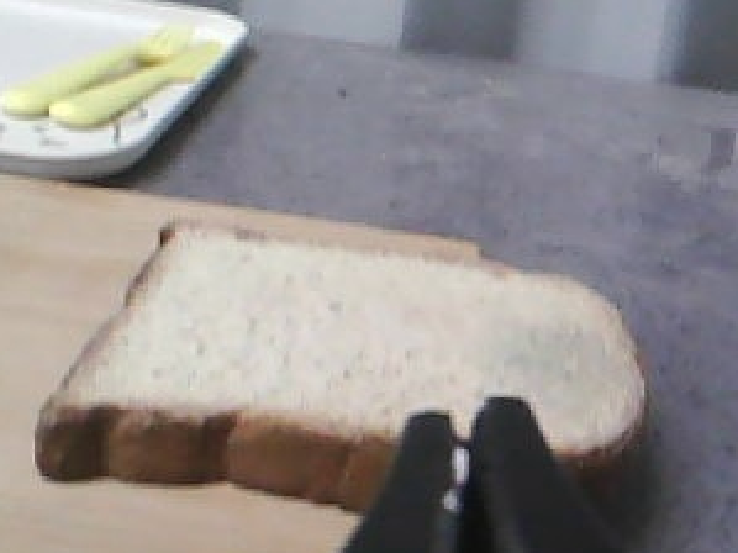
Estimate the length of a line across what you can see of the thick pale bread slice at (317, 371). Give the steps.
Physical size: about 13.6 cm
Edge pixels: (88, 348), (643, 404)
Size in pixels = sqrt((643 - 88)^2 + (404 - 348)^2) = 558 px
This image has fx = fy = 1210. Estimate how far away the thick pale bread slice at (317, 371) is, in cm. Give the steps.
Depth = focal length * physical size / size in pixels = 1210 * 13.6 / 558 = 29.5 cm
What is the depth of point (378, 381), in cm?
29.5
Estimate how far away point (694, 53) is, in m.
0.769
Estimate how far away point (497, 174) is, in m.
0.551
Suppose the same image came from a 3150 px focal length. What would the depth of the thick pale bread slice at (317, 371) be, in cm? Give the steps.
Depth = focal length * physical size / size in pixels = 3150 * 13.6 / 558 = 76.8 cm
